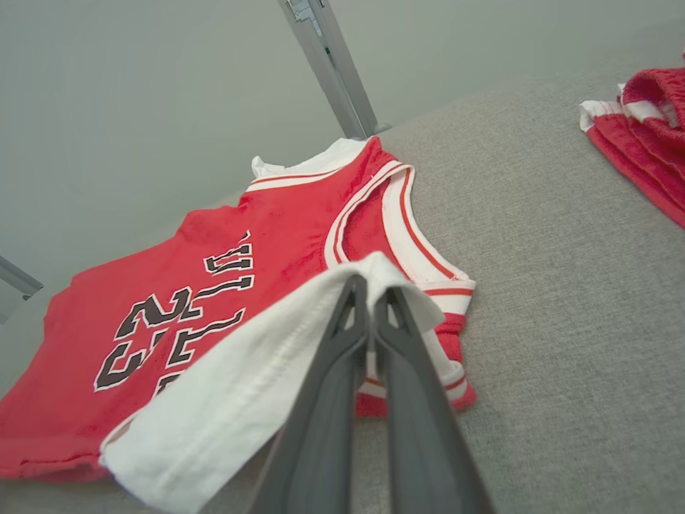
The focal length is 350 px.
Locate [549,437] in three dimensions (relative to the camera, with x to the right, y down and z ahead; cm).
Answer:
(8.3, 7.2, 13.5)

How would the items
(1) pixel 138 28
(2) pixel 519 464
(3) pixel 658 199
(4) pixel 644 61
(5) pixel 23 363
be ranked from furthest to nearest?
(1) pixel 138 28 > (5) pixel 23 363 > (4) pixel 644 61 > (3) pixel 658 199 > (2) pixel 519 464

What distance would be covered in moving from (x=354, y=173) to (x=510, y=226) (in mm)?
146

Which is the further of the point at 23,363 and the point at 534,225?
the point at 23,363

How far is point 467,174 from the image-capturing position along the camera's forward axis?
256 millimetres

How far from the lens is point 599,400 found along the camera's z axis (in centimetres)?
13.5

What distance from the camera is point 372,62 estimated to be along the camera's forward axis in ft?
1.934

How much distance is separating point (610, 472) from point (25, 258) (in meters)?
1.178

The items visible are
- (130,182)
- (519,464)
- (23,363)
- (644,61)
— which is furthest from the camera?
(130,182)

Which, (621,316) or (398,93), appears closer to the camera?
(621,316)

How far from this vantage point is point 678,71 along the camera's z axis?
0.642 feet

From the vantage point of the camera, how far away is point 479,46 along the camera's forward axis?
0.557 meters

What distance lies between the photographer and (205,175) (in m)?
0.722

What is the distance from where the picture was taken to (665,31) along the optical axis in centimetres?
29.3

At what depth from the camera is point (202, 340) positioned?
252mm

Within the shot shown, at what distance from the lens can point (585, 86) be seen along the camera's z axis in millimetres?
277

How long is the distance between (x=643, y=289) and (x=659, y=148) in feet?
0.320

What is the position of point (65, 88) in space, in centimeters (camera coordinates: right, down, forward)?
(-47.1, -28.7, 59.5)

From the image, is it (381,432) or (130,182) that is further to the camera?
(130,182)

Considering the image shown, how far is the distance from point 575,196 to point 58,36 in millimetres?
739

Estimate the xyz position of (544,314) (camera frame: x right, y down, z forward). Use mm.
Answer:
(98, 28, 165)

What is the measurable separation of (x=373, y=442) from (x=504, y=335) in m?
0.080

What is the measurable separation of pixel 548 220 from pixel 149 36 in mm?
632
